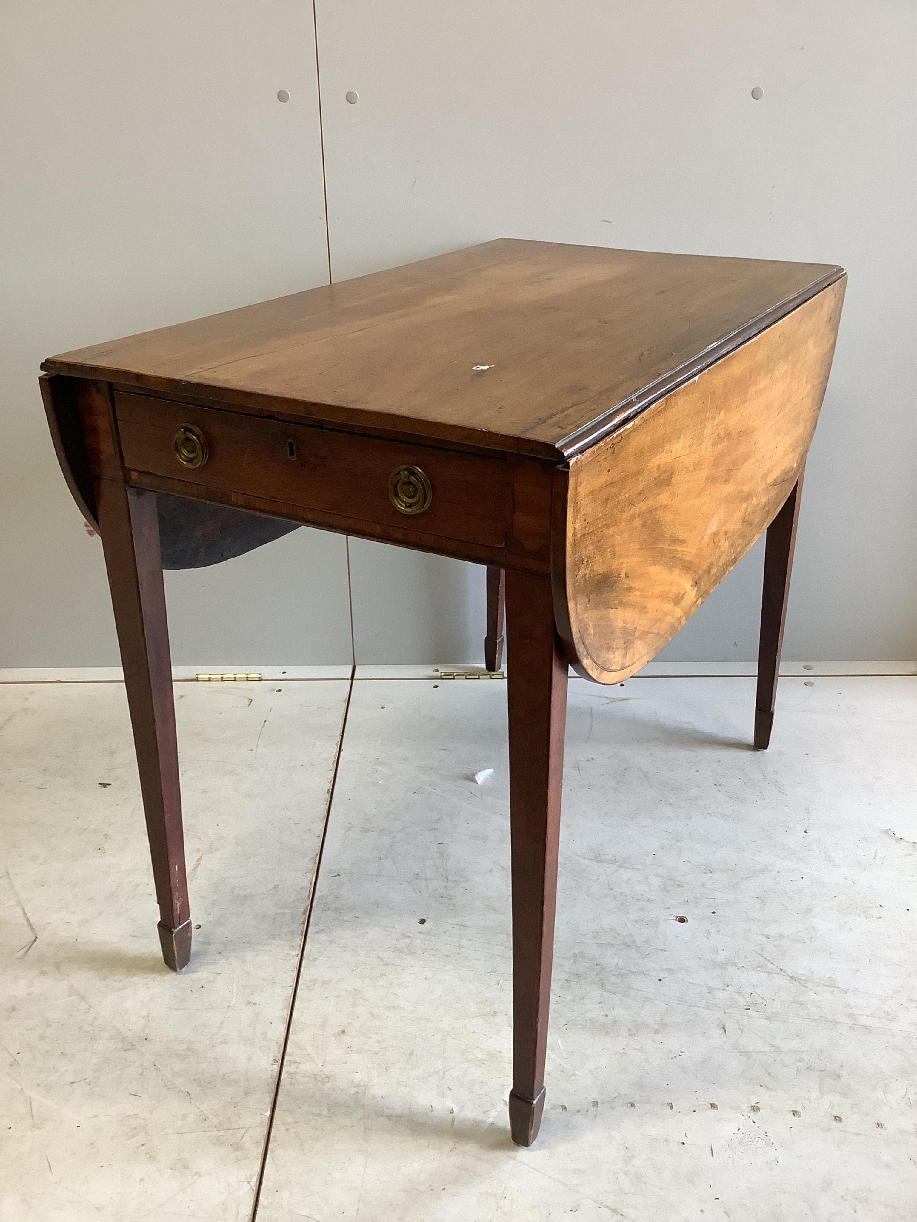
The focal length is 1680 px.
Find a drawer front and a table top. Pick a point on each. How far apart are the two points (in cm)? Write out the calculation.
Drawer front: at (317, 468), depth ≈ 190.0 cm
Table top: at (469, 342), depth ≈ 205.8 cm
Offset across the image ≈ 24.1 cm
Depth offset = 205.8 − 190.0 = 15.8 cm
Total distance = √(offset across the image² + depth offset²) = √(24.1² + 15.8²) = 28.8 cm
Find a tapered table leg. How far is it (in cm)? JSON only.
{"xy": [531, 831], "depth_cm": 191.0}
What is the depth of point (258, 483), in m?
1.957
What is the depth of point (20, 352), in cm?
298.2
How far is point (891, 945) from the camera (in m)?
2.369
